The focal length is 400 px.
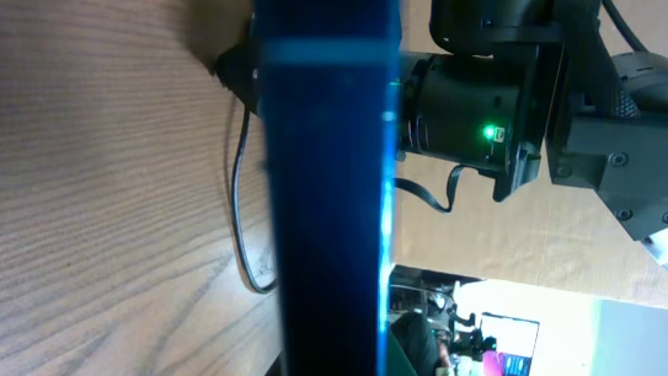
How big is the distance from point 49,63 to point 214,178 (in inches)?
5.22

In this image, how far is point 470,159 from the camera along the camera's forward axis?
19.7cm

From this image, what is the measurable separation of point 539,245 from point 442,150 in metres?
0.746

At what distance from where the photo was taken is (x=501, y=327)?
8.886 feet

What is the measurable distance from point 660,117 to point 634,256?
78.5 cm

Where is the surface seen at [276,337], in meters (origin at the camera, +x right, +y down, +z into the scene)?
(-0.060, 0.156, 0.415)

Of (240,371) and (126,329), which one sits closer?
(126,329)

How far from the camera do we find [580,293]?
0.820m

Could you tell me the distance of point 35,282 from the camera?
7.34 inches

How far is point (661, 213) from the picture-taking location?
165 millimetres

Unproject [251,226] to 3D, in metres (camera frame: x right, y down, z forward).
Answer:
(-0.072, 0.034, 0.354)

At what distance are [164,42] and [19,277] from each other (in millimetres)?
148

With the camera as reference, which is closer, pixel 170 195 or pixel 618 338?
pixel 170 195

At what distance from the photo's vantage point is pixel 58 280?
7.74 inches

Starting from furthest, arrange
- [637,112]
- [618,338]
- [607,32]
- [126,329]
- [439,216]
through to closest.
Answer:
1. [618,338]
2. [439,216]
3. [607,32]
4. [126,329]
5. [637,112]

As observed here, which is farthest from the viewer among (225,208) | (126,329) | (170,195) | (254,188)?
(254,188)

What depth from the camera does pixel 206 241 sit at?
297 millimetres

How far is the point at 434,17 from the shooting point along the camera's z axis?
0.181 metres

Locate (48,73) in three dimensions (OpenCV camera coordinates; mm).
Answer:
(-129, -52, 185)

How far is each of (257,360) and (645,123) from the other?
35.9cm

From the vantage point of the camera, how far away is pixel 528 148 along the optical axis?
0.195m

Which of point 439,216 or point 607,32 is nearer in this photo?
point 607,32
